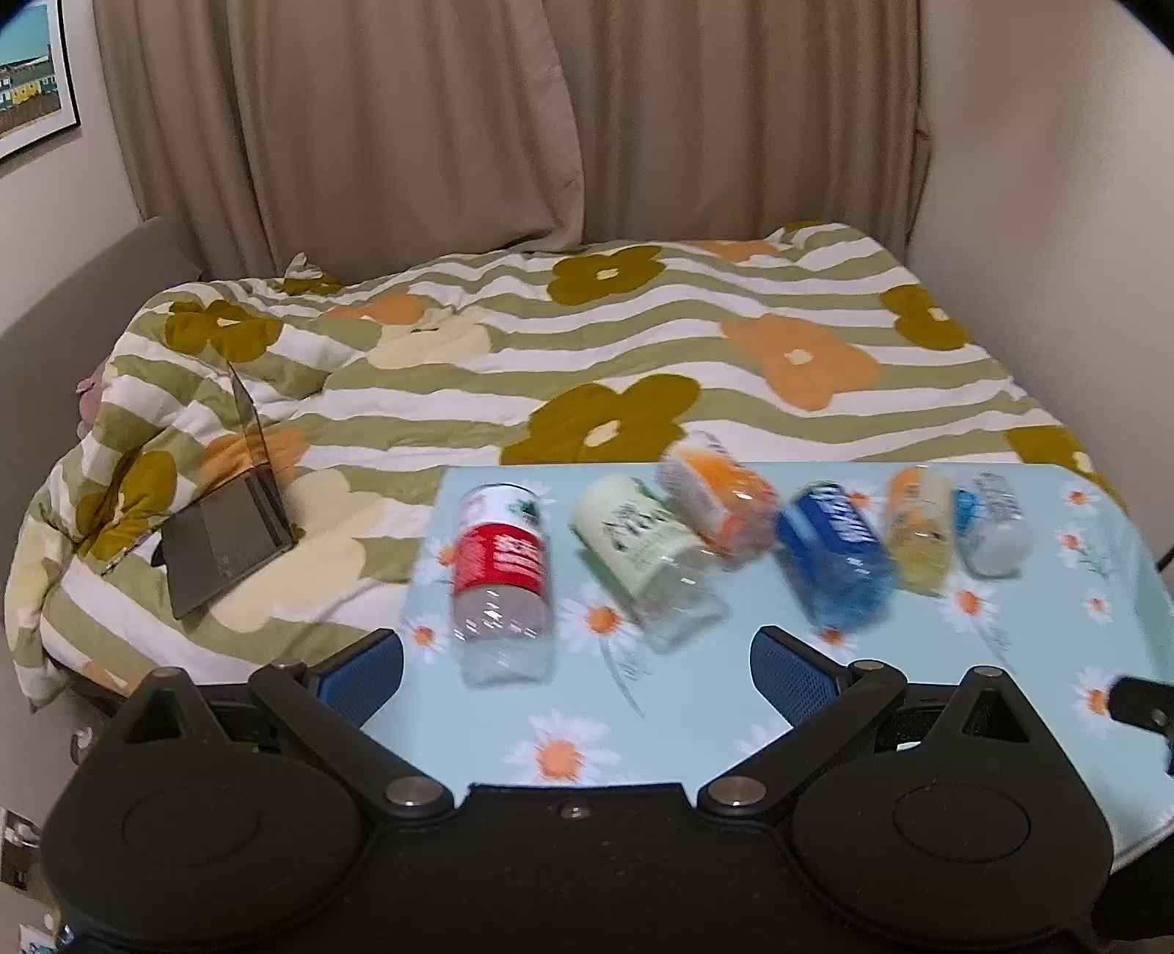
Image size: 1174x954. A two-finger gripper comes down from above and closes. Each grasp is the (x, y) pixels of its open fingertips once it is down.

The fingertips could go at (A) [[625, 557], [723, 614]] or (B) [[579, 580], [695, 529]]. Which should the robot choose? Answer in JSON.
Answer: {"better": "B", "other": "finger_hits_object"}

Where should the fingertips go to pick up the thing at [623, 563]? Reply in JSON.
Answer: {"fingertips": [[583, 586], [688, 520]]}

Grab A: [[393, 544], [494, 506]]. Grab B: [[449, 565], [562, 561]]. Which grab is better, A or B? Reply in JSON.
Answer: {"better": "B", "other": "finger_hits_object"}

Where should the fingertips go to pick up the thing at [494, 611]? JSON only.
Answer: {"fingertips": [[445, 573], [563, 559]]}

